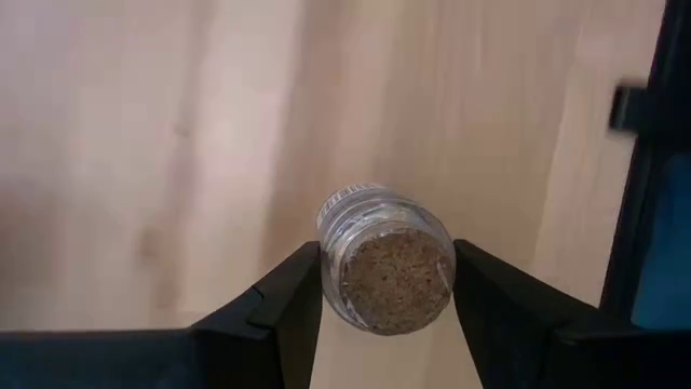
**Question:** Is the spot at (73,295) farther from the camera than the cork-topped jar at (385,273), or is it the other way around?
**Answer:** The spot at (73,295).

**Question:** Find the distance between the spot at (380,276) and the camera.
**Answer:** 9.1 centimetres.

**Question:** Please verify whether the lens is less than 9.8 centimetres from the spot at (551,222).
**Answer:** Nope.

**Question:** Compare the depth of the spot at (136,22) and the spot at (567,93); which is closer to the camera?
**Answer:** The spot at (136,22).

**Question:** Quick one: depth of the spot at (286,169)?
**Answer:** 16.7 centimetres.

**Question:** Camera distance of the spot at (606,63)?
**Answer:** 18.0 centimetres.

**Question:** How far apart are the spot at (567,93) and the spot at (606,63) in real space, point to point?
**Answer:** 2.7 centimetres.

